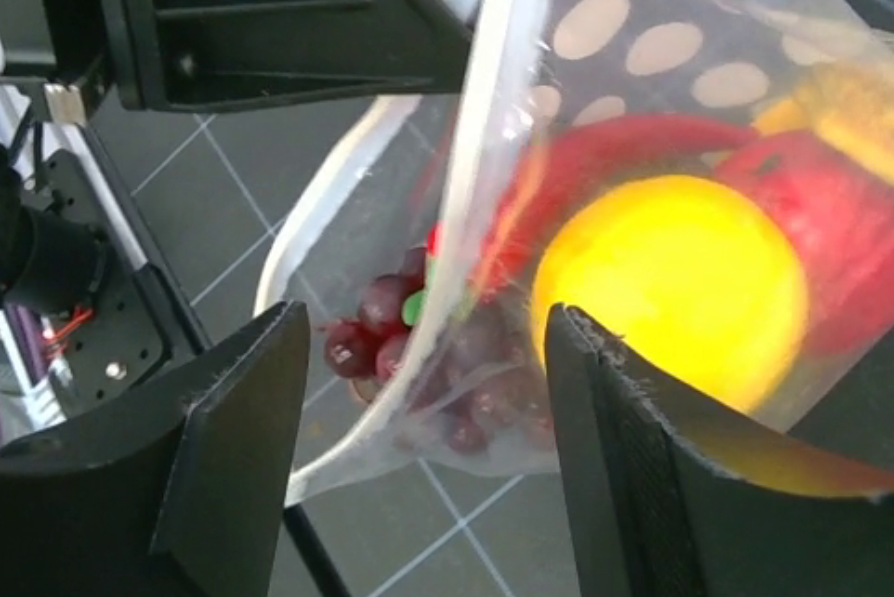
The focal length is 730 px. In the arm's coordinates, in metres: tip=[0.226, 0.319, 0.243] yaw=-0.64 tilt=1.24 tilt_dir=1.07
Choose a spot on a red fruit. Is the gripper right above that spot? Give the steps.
Red fruit: pixel (350, 346)
Where the gripper would land: (610, 419)
Offset right in the image: about -0.064 m
Offset up in the image: about 0.014 m
Image right, in the arm's axes = (cos(yaw), sin(yaw)) = (cos(-0.64), sin(-0.64)) = (0.802, -0.597)
Image up, in the arm's axes = (-sin(yaw), cos(yaw)) = (0.597, 0.802)
Move = offset right * image right + offset up * image up = -0.064 * (0.802, -0.597) + 0.014 * (0.597, 0.802) = (-0.043, 0.049) m
New position = tip + move = (0.226, 0.319) + (-0.043, 0.049) = (0.183, 0.368) m
Length of the move = sqrt((-0.043)^2 + 0.049^2) = 0.065 m
Lined up (within 0.02 m)? 0.065 >= 0.02, so no
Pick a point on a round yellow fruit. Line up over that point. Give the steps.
Round yellow fruit: pixel (671, 261)
Where the gripper would land: (610, 419)
Offset right in the image: about 0.045 m
Offset up in the image: about 0.026 m
Image right, in the arm's axes = (cos(yaw), sin(yaw)) = (cos(-0.64), sin(-0.64)) = (0.802, -0.597)
Image up, in the arm's axes = (-sin(yaw), cos(yaw)) = (0.597, 0.802)
Move = offset right * image right + offset up * image up = 0.045 * (0.802, -0.597) + 0.026 * (0.597, 0.802) = (0.052, -0.006) m
New position = tip + move = (0.226, 0.319) + (0.052, -0.006) = (0.278, 0.313) m
Length of the move = sqrt(0.052^2 + (-0.006)^2) = 0.052 m
Lined up before moving (within 0.02 m)? 0.052 >= 0.02, so no
